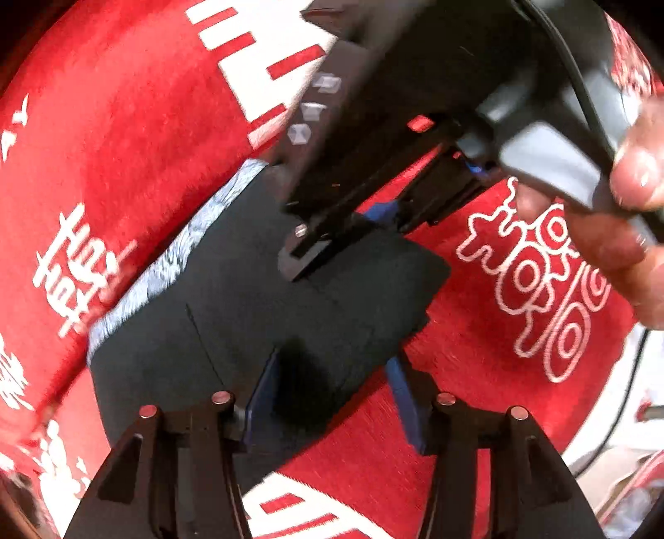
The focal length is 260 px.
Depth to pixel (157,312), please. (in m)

0.167 m

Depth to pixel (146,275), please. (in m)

0.186 m

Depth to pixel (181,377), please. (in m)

0.144 m

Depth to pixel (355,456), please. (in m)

0.162 m

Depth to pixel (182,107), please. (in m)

0.186 m

